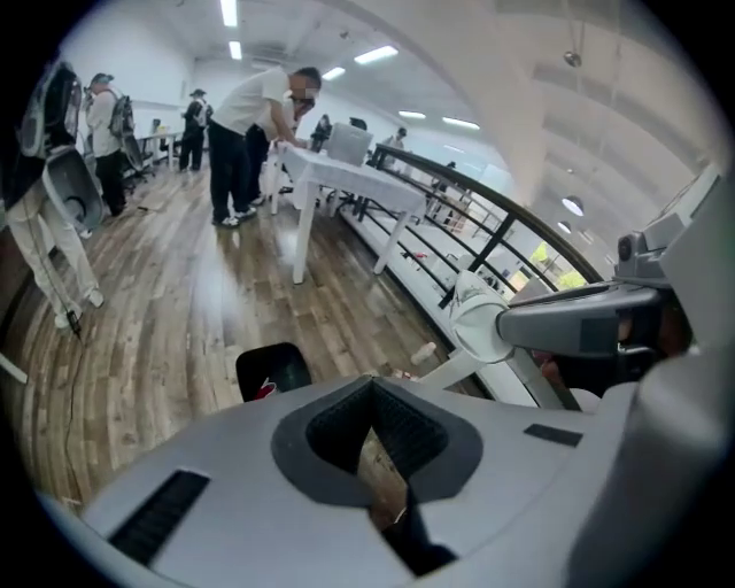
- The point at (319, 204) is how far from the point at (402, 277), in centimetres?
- 162.9 cm
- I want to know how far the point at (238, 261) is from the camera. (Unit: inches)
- 41.5 in
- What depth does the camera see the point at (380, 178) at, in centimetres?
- 89.3 cm
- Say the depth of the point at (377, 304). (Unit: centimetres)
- 126.7 cm
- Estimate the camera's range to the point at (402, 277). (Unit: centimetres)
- 150.0 cm
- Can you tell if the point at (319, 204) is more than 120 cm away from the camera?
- Yes
